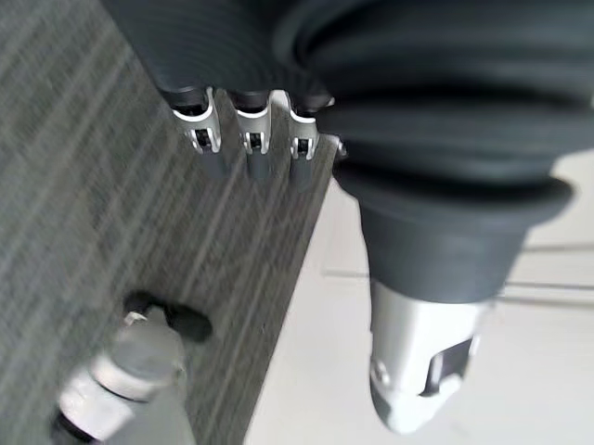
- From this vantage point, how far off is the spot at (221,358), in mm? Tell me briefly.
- I'd say 675 mm.
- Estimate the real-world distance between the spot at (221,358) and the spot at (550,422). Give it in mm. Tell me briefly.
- Approximately 597 mm.
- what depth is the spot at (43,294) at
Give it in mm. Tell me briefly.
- It's roughly 533 mm from the lens.
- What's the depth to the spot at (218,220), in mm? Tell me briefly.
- It's roughly 692 mm from the lens.
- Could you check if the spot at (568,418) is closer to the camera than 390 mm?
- yes
